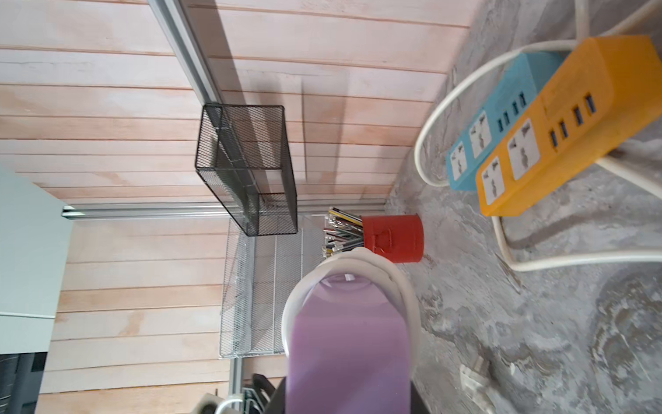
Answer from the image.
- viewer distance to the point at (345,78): 50 cm
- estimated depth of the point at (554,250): 24 cm
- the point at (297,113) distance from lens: 57 cm
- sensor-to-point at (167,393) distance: 76 cm
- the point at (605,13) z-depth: 19 cm
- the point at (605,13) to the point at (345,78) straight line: 35 cm
